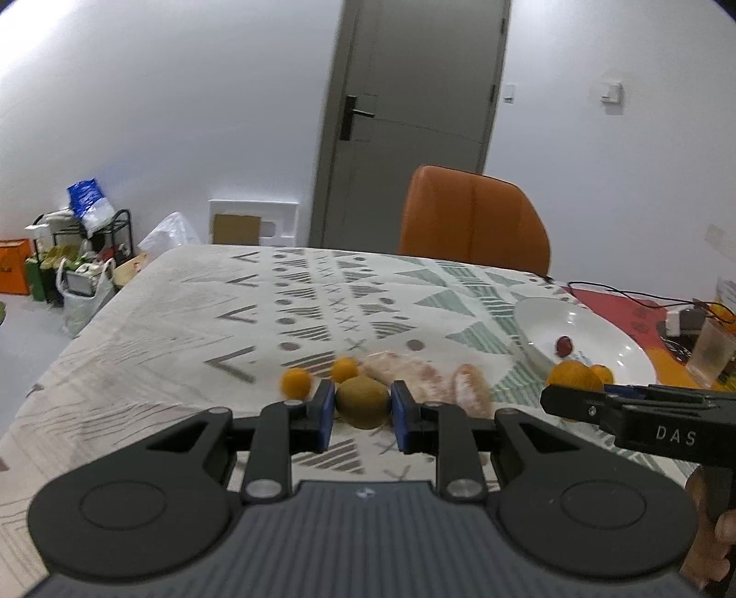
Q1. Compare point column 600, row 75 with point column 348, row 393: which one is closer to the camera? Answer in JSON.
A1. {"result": "point column 348, row 393"}

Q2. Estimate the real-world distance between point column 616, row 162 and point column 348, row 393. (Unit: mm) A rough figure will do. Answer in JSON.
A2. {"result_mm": 1241}

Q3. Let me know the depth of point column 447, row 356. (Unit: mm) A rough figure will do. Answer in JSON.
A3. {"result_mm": 335}

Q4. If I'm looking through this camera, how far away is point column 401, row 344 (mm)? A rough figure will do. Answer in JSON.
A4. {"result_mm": 340}

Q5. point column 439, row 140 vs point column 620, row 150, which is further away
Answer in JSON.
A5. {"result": "point column 439, row 140"}

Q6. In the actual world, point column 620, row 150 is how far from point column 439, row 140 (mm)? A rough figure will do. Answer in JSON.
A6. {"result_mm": 983}

